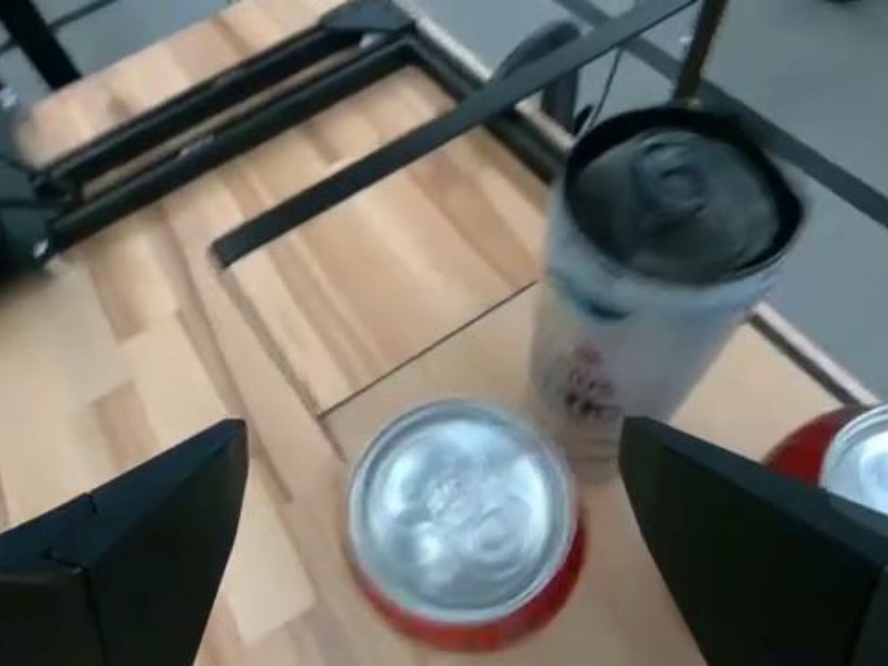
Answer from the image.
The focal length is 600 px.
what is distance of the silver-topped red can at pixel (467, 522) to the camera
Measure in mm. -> That's 144 mm.
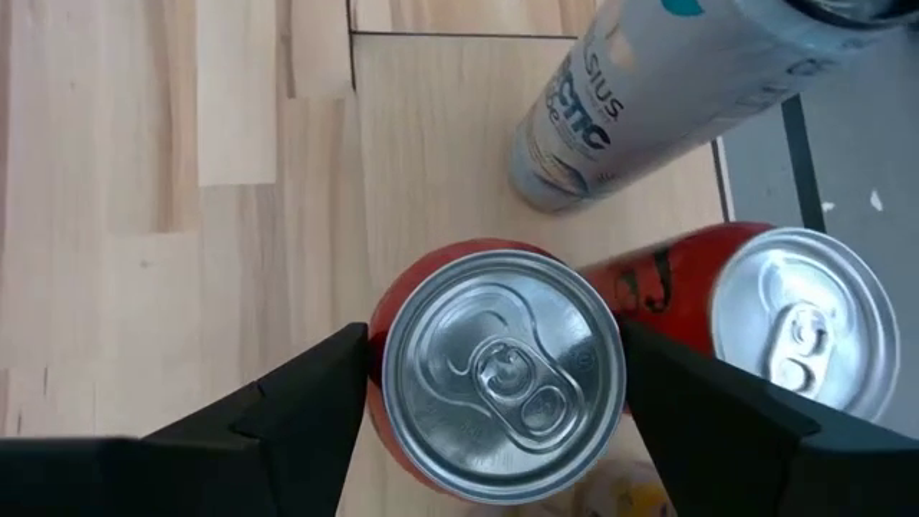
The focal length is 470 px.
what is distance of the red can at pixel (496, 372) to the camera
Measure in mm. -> That's 101 mm.
